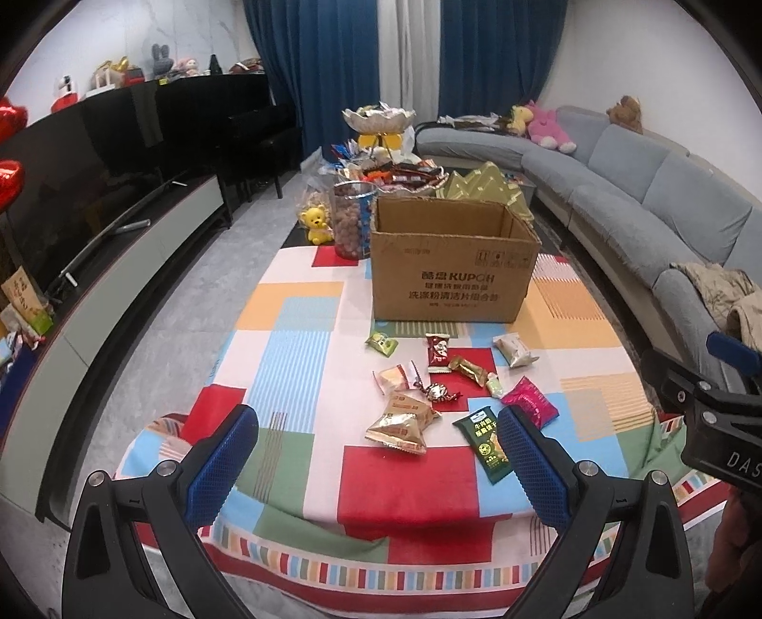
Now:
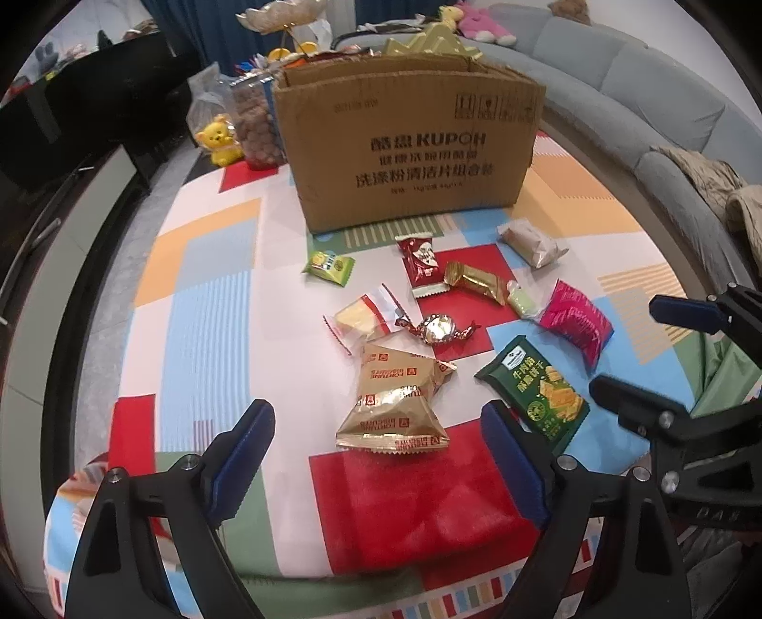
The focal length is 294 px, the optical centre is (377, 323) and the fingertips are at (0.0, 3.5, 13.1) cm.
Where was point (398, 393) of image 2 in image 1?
[404, 416]
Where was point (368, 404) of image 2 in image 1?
[388, 418]
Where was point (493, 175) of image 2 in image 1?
[497, 301]
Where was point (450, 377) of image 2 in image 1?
[437, 419]
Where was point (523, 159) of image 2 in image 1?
[520, 293]
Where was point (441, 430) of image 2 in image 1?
[424, 444]
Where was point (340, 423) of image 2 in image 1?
[369, 425]
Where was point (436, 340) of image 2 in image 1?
[434, 398]
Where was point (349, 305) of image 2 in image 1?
[389, 368]
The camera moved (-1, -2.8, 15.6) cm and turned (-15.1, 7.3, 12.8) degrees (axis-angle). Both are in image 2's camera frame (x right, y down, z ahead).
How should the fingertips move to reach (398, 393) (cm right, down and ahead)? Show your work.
Same point in image 1: (404, 416)
Lens distortion: small
Without the rotation = (404, 416) rotated by (15.1, -7.3, -12.8) degrees = (377, 332)
Disparity in y = 332 − 393 = -61 px
Pixels from centre = 332 − 323 = 9 px
Depth = (focal length × move down − pixels from centre × move ahead) / disparity = (294 × (-2.8) − 9 × 15.6) / (-61) = (-823.2 − 140.4) / (-61) = -963.6 / (-61) = 15.8 cm
Right of the camera = (x − centre x) × depth / focal length = (398 − 377) × 15.8 / 294 = 1.1 cm
Down from the camera = (y − centre y) × depth / focal length = (393 − 323) × 15.8 / 294 = 3.8 cm
From the fingertips = (right, down, depth) − fingertips = (1.1, 3.8, 15.8) − (0.0, 3.5, 13.1) = (1.1, 0.3, 2.7) cm
Would closing now pinch that exact spot? no
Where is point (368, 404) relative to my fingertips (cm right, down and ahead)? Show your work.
Same point in image 1: (388, 418)
Lens distortion: small
Without the rotation = (388, 418) rotated by (15.1, -7.3, -12.8) degrees = (362, 337)
Disparity in y = 337 − 404 = -67 px
Pixels from centre = 337 − 323 = 14 px
Depth = (focal length × move down − pixels from centre × move ahead) / disparity = (294 × (-2.8) − 14 × 15.6) / (-67) = (-823.2 − 218.4) / (-67) = -1041.6 / (-67) = 15.5 cm
Right of the camera = (x − centre x) × depth / focal length = (368 − 377) × 15.5 / 294 = -0.5 cm
Down from the camera = (y − centre y) × depth / focal length = (404 − 323) × 15.5 / 294 = 4.3 cm
From the fingertips = (right, down, depth) − fingertips = (-0.5, 4.3, 15.5) − (0.0, 3.5, 13.1) = (-0.5, 0.8, 2.4) cm
Would closing now pinch that exact spot? no
